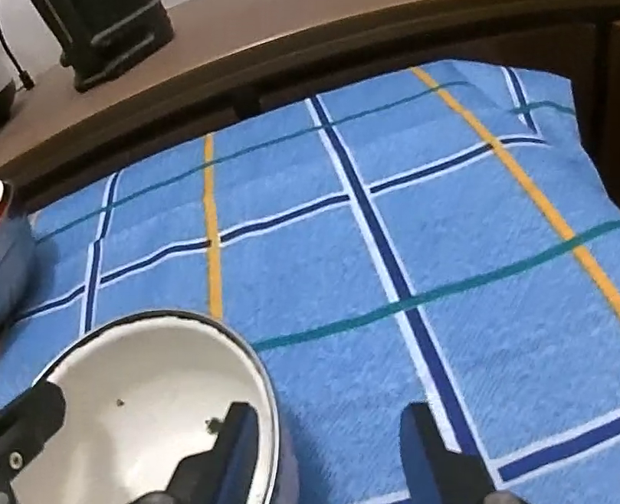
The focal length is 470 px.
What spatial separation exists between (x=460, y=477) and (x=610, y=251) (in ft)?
0.45

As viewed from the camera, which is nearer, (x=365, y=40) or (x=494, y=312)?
(x=494, y=312)

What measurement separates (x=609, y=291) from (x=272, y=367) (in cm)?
13.7

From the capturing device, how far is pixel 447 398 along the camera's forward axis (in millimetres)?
148

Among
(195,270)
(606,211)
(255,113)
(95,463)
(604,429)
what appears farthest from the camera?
(255,113)

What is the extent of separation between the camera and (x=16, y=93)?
59.9 centimetres

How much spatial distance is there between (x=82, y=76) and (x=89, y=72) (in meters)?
0.01

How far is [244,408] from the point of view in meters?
0.11

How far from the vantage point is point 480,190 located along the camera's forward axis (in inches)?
8.49

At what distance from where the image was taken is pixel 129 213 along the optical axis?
289mm

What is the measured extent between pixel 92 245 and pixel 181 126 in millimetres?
135

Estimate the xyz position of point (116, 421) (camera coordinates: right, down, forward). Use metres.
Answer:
(-0.073, 0.062, 0.156)

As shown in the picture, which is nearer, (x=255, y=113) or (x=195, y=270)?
(x=195, y=270)

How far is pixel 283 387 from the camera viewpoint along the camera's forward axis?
16.9 cm

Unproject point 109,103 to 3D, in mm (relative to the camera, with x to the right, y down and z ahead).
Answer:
(-160, -123, 341)

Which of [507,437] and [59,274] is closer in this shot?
[507,437]

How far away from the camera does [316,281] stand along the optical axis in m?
0.20

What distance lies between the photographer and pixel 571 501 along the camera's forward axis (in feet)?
0.35

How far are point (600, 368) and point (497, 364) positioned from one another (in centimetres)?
3.8

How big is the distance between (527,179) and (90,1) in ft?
1.26

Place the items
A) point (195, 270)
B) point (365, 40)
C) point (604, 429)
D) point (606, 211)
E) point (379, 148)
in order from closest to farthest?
point (604, 429), point (606, 211), point (195, 270), point (379, 148), point (365, 40)

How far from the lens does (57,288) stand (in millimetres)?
260

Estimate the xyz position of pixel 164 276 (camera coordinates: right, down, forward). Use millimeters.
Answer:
(-75, 12, 233)
